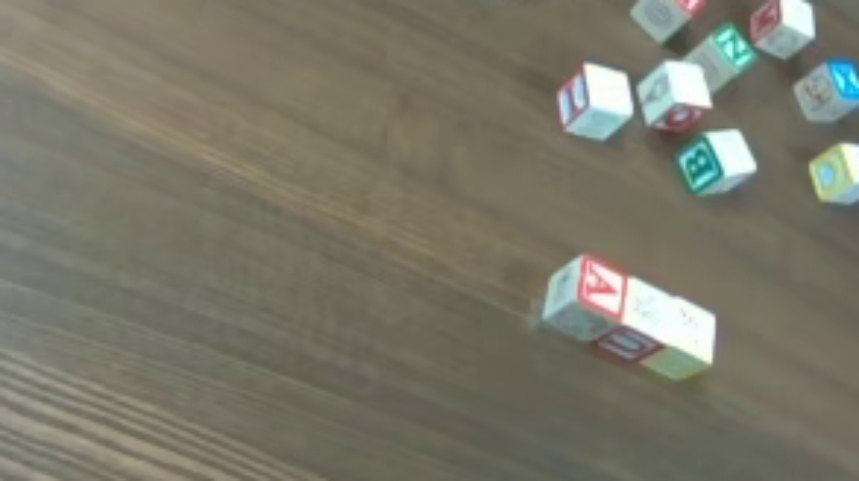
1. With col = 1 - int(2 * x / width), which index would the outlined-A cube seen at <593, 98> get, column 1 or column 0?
column 0
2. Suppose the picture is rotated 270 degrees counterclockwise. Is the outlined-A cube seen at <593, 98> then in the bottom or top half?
bottom
